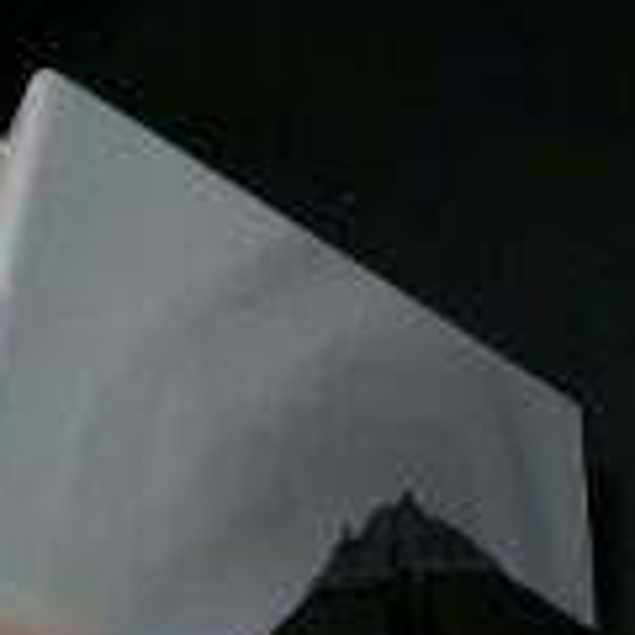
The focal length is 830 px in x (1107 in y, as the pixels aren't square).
The depth of pixel (410, 150) is 11.9 inches.
The depth of pixel (34, 13) is 17.3 inches.
The depth of pixel (82, 29) is 16.5 inches.
The depth of pixel (447, 124) is 11.9 inches.
The depth of pixel (378, 134) is 12.3 inches.
The depth of pixel (627, 134) is 10.6 inches.
